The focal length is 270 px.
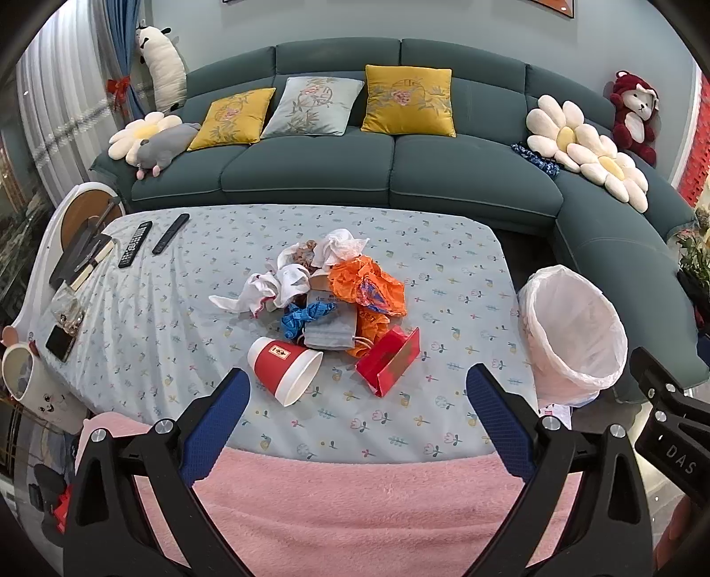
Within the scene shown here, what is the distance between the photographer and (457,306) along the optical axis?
1.411ft

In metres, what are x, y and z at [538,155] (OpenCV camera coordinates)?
(0.903, -0.660, 1.016)

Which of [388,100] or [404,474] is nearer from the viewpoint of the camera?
[404,474]

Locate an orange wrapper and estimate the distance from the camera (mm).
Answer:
(368,289), 390 mm

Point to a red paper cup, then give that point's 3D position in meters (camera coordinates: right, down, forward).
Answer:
(284, 368), at (-0.091, 0.101, 0.328)

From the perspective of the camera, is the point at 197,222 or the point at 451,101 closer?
the point at 197,222

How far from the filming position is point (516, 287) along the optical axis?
3.332 feet

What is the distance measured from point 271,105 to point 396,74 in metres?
0.685

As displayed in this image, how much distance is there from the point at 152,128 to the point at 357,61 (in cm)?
125.0

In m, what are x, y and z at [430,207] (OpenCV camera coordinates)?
(0.272, -0.293, 0.943)

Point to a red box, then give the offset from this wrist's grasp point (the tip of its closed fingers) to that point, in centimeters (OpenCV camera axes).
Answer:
(391, 362), offset (4.2, 5.4, 18.8)

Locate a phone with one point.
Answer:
[60, 341]

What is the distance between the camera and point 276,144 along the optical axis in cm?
105.5

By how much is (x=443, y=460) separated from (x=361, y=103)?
1.414m

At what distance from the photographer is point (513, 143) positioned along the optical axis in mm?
1095

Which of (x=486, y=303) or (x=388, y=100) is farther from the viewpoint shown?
(x=388, y=100)

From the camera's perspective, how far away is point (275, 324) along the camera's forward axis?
0.420m

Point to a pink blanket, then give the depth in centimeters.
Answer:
(355, 501), 23.9 centimeters

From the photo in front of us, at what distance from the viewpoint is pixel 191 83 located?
3.956 ft

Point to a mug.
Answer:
(26, 381)

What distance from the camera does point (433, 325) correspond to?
1.344 feet

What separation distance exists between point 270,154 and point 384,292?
904 millimetres

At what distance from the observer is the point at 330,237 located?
0.408m
